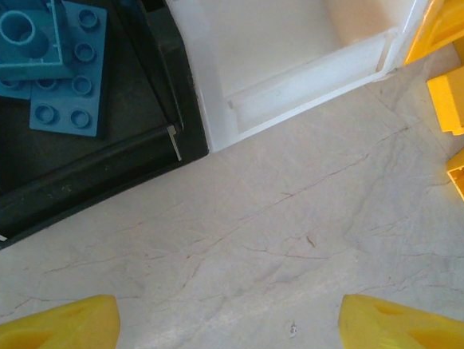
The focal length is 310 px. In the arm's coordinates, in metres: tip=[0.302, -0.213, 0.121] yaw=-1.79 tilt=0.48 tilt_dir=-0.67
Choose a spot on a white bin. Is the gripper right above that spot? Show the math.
White bin: at (269, 60)
Spot straight below the gripper: (191, 245)
Gap right in the picture ≈ 0.048 m
Gap up in the picture ≈ 0.114 m
Picture right, in the arm's axes = (cos(yaw), sin(yaw)) = (cos(-1.79), sin(-1.79)) = (-0.217, -0.976)
Picture up, in the arm's axes = (-sin(yaw), cos(yaw)) = (0.976, -0.217)
Move = gap right · picture right + gap up · picture up = 0.048 · (-0.217, -0.976) + 0.114 · (0.976, -0.217) = (0.101, -0.072) m
Goal = tip + move = (0.302, -0.213) + (0.101, -0.072) = (0.403, -0.285) m
Distance to move = √(0.101² + (-0.072)²) = 0.124 m
Lined up (within 0.02 m)? 0.124 ≥ 0.02, so no
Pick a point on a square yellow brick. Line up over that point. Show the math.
Square yellow brick: at (458, 91)
Spot straight below the gripper: (191, 245)
Gap right in the picture ≈ 0.175 m
Gap up in the picture ≈ 0.099 m
Picture right, in the arm's axes = (cos(yaw), sin(yaw)) = (cos(-1.79), sin(-1.79)) = (-0.217, -0.976)
Picture up, in the arm's axes = (-sin(yaw), cos(yaw)) = (0.976, -0.217)
Move = gap right · picture right + gap up · picture up = 0.175 · (-0.217, -0.976) + 0.099 · (0.976, -0.217) = (0.059, -0.192) m
Goal = tip + move = (0.302, -0.213) + (0.059, -0.192) = (0.361, -0.405) m
Distance to move = √(0.059² + (-0.192)²) = 0.201 m
Lined up to begin with (within 0.02 m)? 0.201 ≥ 0.02, so no
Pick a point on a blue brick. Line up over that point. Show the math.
Blue brick: at (65, 107)
Spot straight below the gripper: (191, 245)
Gap right in the picture ≈ -0.064 m
Gap up in the picture ≈ 0.077 m
Picture right, in the arm's axes = (cos(yaw), sin(yaw)) = (cos(-1.79), sin(-1.79)) = (-0.217, -0.976)
Picture up, in the arm's axes = (-sin(yaw), cos(yaw)) = (0.976, -0.217)
Move = gap right · picture right + gap up · picture up = -0.064 · (-0.217, -0.976) + 0.077 · (0.976, -0.217) = (0.089, 0.046) m
Goal = tip + move = (0.302, -0.213) + (0.089, 0.046) = (0.391, -0.167) m
Distance to move = √(0.089² + 0.046²) = 0.100 m
Lined up to begin with (within 0.02 m)? 0.100 ≥ 0.02, so no
